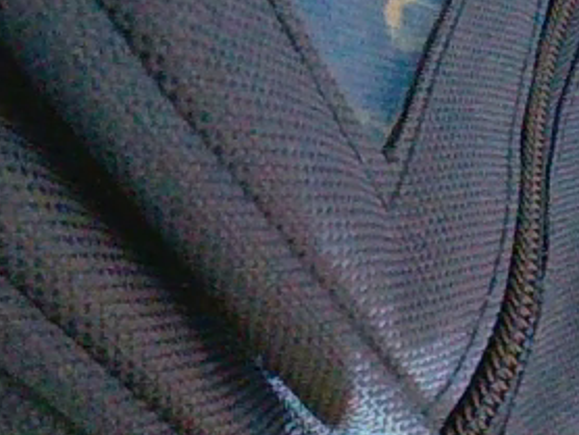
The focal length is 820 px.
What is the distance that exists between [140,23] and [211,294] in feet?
0.089

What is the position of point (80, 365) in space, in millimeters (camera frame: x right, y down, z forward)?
(-18, 13, 71)

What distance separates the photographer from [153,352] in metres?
0.075

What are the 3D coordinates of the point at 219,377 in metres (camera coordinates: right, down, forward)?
(-0.007, 0.016, 0.083)

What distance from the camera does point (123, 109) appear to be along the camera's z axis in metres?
0.073

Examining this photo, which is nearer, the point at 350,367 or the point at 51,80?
the point at 51,80

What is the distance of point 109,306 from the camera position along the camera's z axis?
73 mm

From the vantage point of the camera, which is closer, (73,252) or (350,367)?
(73,252)

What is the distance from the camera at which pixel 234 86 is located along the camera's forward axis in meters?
0.082

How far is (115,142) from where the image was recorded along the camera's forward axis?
7.3cm

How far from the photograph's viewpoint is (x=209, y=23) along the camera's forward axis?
80mm

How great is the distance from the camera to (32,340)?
68 mm

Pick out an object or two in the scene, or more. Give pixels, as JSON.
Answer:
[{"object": "zipper", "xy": [527, 213]}]

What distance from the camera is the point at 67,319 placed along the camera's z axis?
70 millimetres

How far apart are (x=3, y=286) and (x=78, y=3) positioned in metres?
0.024
